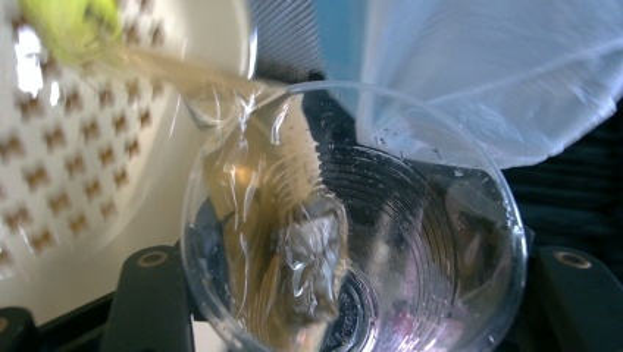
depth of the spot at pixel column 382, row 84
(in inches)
Roughly 6.0 in from the viewpoint.
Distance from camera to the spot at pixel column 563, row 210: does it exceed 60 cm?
Yes.
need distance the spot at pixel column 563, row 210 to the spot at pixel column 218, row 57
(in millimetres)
That's roughly 1808 mm.
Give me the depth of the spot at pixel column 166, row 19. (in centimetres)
About 12.5 cm from the camera.
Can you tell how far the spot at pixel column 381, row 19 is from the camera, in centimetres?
13.6 cm, roughly.
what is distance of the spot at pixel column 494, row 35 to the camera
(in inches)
Its depth is about 4.9 in.
